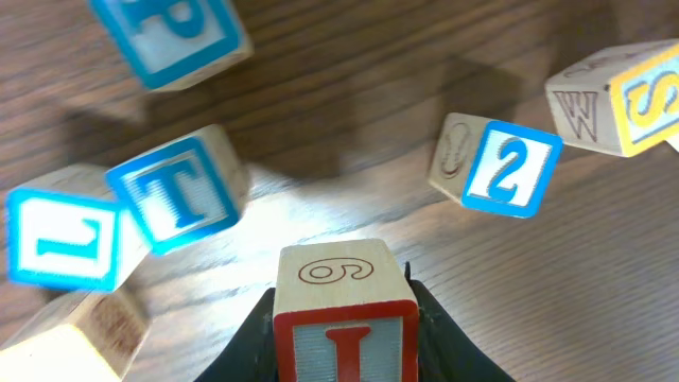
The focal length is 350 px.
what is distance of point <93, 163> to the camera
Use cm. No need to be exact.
Approximately 12 cm.
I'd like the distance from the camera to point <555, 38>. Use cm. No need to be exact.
13 cm.
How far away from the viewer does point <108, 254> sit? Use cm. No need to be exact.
It's roughly 10 cm from the lens.
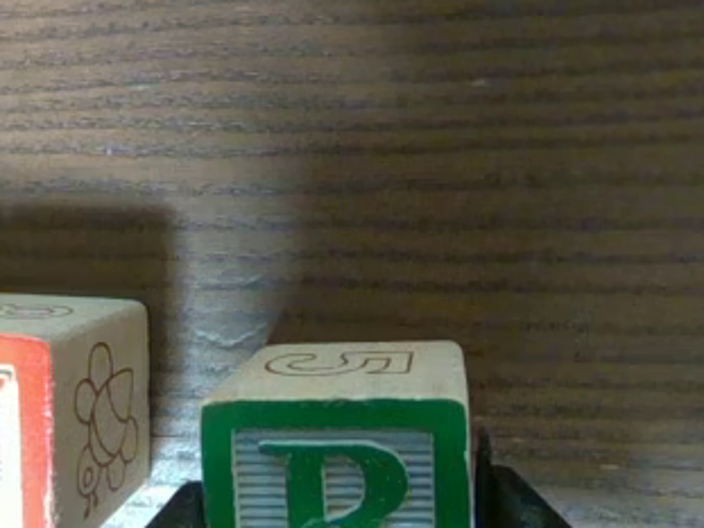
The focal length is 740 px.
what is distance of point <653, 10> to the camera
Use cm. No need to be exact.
Approximately 10 cm.
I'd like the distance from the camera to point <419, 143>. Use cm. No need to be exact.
11 cm.
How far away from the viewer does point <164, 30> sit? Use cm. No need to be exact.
It's roughly 11 cm from the lens.
